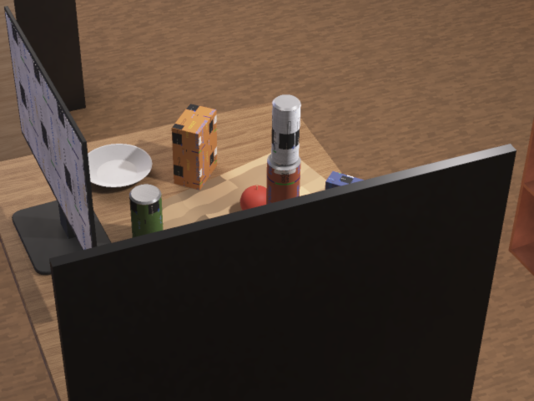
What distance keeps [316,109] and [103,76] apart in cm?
79.1

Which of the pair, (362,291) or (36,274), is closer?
(362,291)

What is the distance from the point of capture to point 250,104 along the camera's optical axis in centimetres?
417.4

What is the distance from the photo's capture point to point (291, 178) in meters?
2.301

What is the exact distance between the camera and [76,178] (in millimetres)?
2211

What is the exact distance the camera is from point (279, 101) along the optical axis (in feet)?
7.293

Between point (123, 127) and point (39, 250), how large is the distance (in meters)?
1.619

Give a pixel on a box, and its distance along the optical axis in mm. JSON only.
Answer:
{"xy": [194, 146], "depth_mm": 2583}

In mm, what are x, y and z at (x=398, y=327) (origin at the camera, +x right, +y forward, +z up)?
(238, 2150, -230)

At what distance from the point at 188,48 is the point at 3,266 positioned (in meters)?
1.318

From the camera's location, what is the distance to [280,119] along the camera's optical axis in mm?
2219

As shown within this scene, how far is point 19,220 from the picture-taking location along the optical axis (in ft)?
8.363

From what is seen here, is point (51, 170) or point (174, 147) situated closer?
point (51, 170)

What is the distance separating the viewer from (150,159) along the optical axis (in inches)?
106.35

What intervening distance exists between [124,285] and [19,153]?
205.5 centimetres

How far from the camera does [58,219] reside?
255.5 centimetres

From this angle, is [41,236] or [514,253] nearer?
[41,236]

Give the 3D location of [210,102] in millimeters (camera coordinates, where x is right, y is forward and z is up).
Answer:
(-198, 4183, 345)
